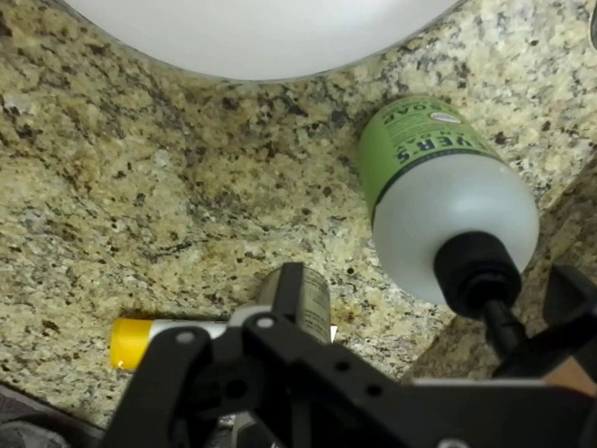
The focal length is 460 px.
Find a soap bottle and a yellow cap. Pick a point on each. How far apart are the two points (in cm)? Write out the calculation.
Soap bottle: pixel (449, 200), depth ≈ 16.7 cm
Yellow cap: pixel (132, 328), depth ≈ 32.2 cm
Gap across the image ≈ 20.5 cm
Depth gap = 32.2 - 16.7 = 15.5 cm
Total distance = √(gap across the image² + depth gap²) = √(20.5² + 15.5²) = 25.7 cm
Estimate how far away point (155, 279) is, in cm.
32.8
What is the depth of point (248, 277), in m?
0.331
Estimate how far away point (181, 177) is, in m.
0.290
